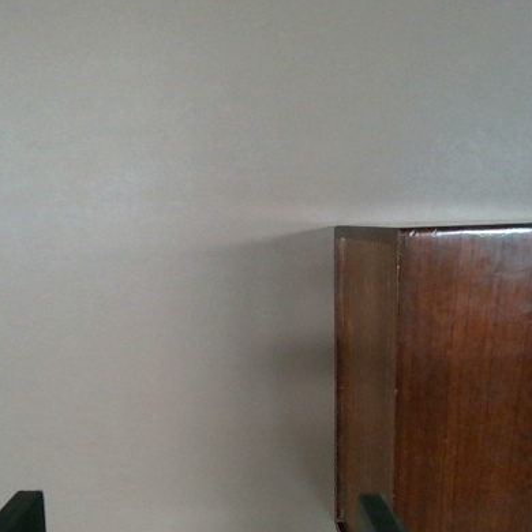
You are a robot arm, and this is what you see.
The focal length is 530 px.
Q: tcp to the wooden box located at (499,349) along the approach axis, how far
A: 209 millimeters
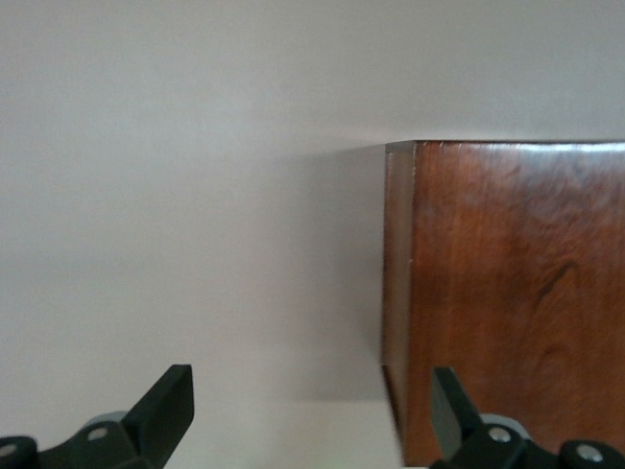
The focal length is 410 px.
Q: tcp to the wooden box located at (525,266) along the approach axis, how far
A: 232 millimeters
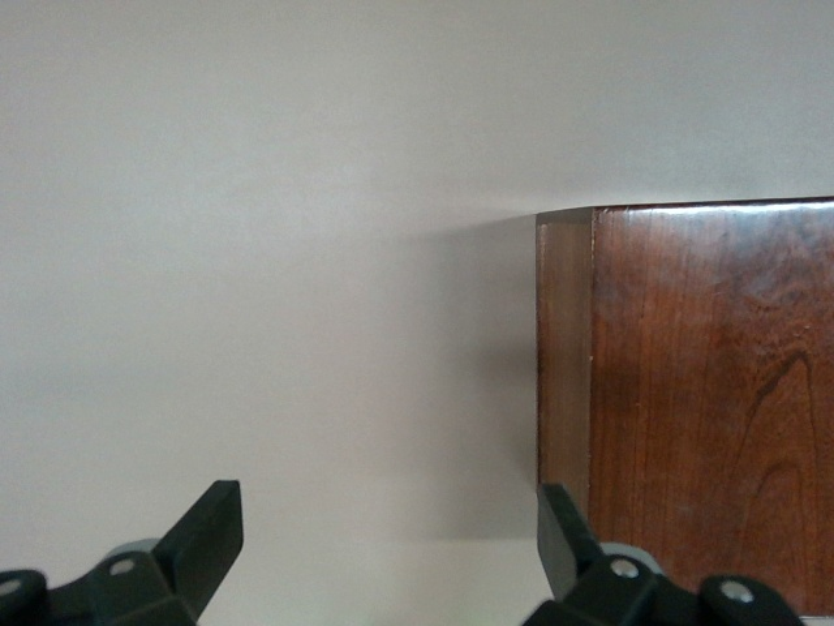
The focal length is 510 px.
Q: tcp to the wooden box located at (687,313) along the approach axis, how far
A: 221 millimeters
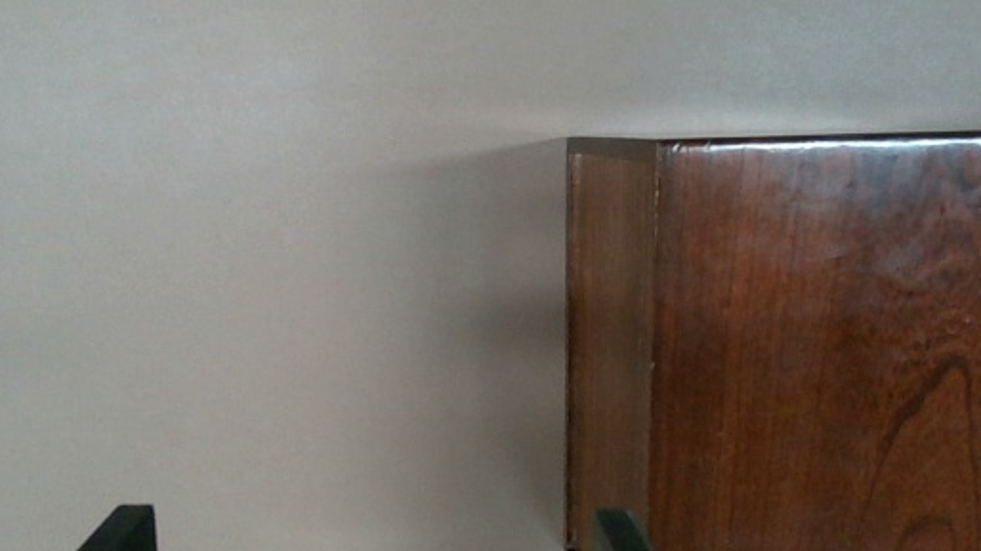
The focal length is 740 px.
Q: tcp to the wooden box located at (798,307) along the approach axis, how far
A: 213 millimeters
